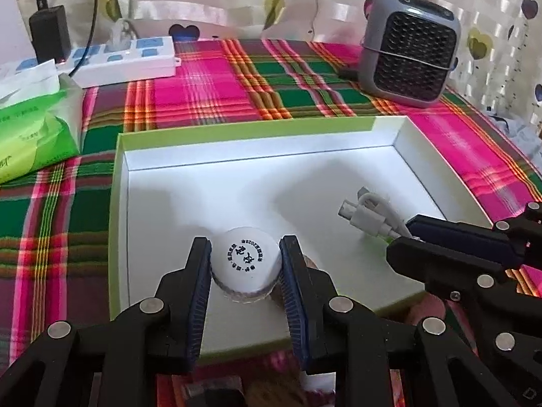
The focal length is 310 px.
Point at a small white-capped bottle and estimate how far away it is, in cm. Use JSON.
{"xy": [244, 261], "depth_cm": 10.9}
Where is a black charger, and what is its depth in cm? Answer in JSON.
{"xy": [50, 34], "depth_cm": 28.1}
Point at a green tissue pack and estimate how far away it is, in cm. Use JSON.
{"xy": [13, 137], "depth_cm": 19.7}
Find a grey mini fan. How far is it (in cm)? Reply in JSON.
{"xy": [410, 52], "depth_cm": 29.8}
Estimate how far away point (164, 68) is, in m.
0.33
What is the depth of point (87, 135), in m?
0.25
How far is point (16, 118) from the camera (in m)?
0.20
